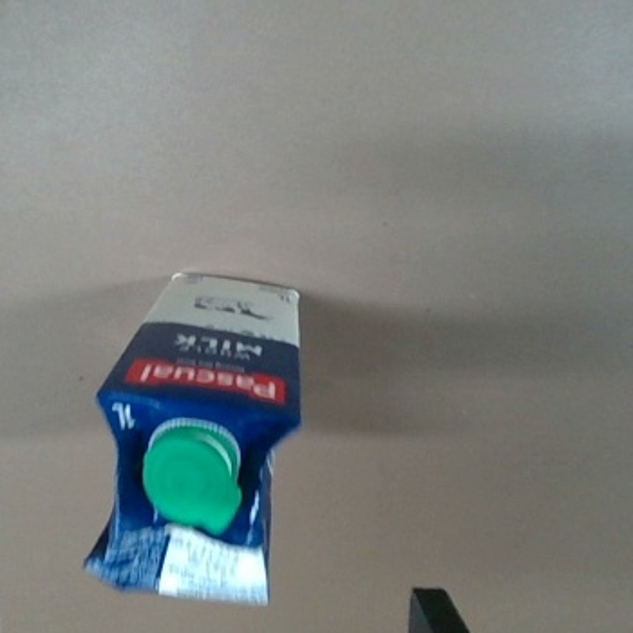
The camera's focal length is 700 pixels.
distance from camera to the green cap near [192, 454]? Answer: 22.9 centimetres.
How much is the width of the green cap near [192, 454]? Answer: 3.1 centimetres.
